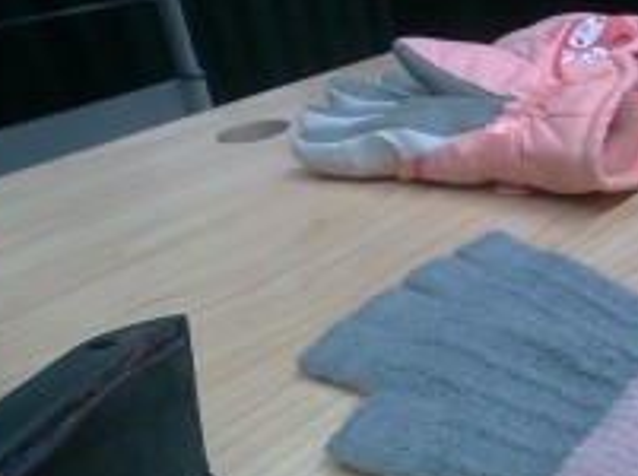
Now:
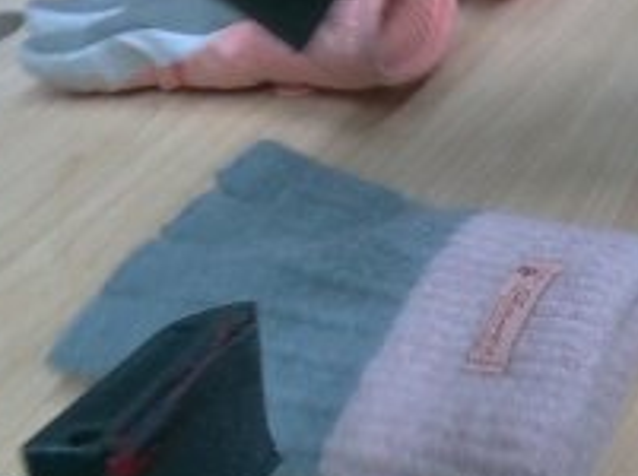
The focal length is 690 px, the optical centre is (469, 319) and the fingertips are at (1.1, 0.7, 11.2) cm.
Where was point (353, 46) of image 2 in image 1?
[580, 152]
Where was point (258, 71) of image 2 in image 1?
[487, 170]
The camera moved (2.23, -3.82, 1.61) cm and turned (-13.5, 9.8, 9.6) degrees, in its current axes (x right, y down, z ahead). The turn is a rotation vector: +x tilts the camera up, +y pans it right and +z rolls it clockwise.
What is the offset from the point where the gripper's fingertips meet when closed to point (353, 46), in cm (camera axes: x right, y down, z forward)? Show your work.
Match in image 1: (580, 152)
Lens distortion: small
Without the rotation = (580, 152) rotated by (13.5, -9.8, -9.6) degrees = (420, -39)
Shift in y = -39 - 46 = -85 px
Pixels from centre = -39 - 319 = -358 px
Depth = (focal length * move down - pixels from centre * move ahead) / shift = (690 * (-3.82) - (-358) * 1.61) / (-85) = (-2635.8 - (-576.38)) / (-85) = -2059.42 / (-85) = 24.2 cm
Right of the camera = (x - centre x) * depth / focal length = (353 - 469) * 24.2 / 690 = -4.1 cm
Down from the camera = (y - centre y) * depth / focal length = (46 - 319) * 24.2 / 690 = -9.6 cm
From the fingertips = (right, down, depth) - fingertips = (-4.1, -9.6, 24.2) - (1.1, 0.7, 11.2) = (-5.2, -10.3, 13.0) cm
Is that point where the fingertips would close? no
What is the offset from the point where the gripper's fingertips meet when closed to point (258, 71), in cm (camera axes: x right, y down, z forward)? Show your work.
Match in image 1: (487, 170)
Lens distortion: small
Without the rotation = (487, 170) rotated by (13.5, -9.8, -9.6) degrees = (322, -7)
Shift in y = -7 - 71 = -78 px
Pixels from centre = -7 - 319 = -326 px
Depth = (focal length * move down - pixels from centre * move ahead) / shift = (690 * (-3.82) - (-326) * 1.61) / (-78) = (-2635.8 - (-524.86)) / (-78) = -2110.94 / (-78) = 27.1 cm
Right of the camera = (x - centre x) * depth / focal length = (258 - 469) * 27.1 / 690 = -8.3 cm
Down from the camera = (y - centre y) * depth / focal length = (71 - 319) * 27.1 / 690 = -9.7 cm
From the fingertips = (right, down, depth) - fingertips = (-8.3, -9.7, 27.1) - (1.1, 0.7, 11.2) = (-9.4, -10.4, 15.9) cm
Is that point where the fingertips would close? no
